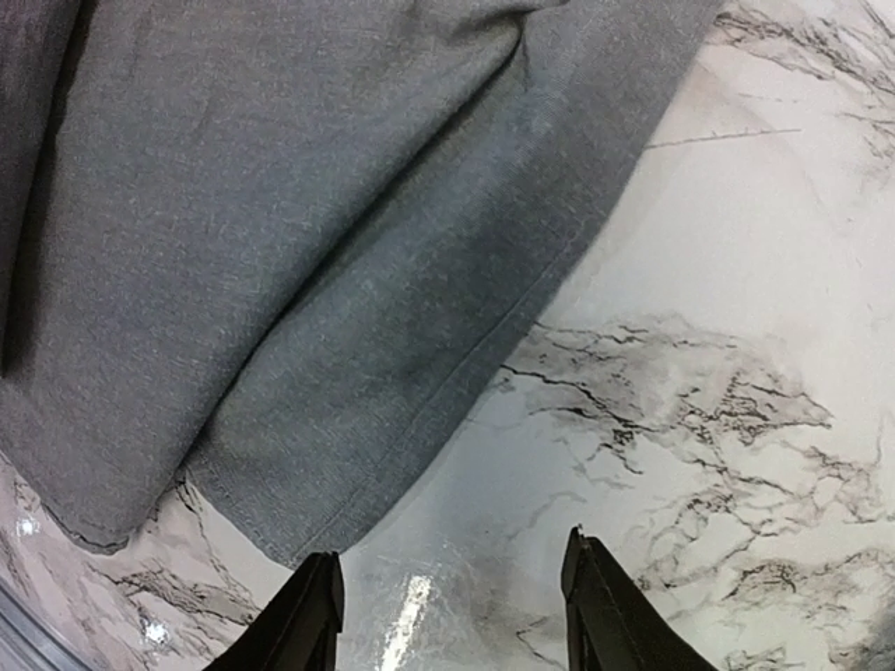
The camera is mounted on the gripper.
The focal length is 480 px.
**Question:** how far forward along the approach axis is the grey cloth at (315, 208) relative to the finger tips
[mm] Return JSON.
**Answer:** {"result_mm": 55}

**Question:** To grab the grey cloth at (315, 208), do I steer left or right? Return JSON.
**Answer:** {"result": "left"}

